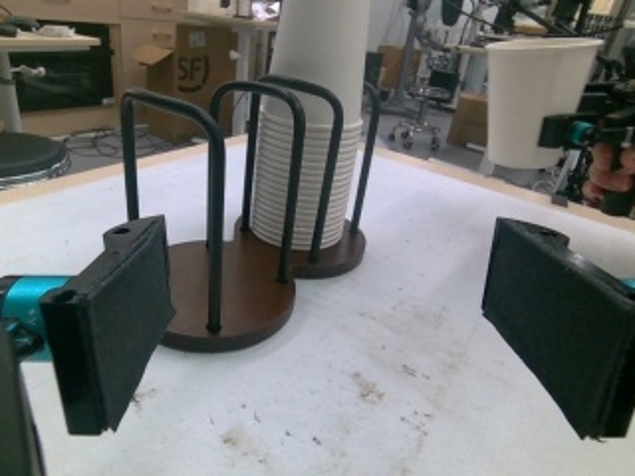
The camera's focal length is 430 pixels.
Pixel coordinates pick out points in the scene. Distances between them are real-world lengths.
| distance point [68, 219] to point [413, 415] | 30cm |
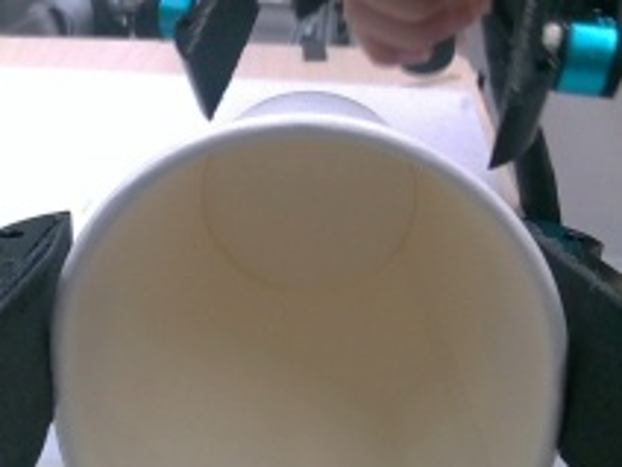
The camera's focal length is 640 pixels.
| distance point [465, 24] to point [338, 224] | 12cm |
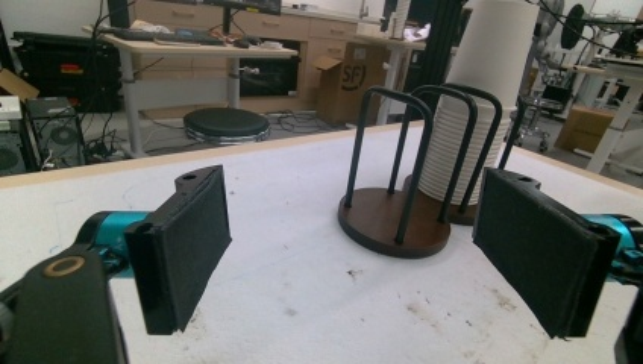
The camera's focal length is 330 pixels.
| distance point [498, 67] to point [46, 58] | 280cm |
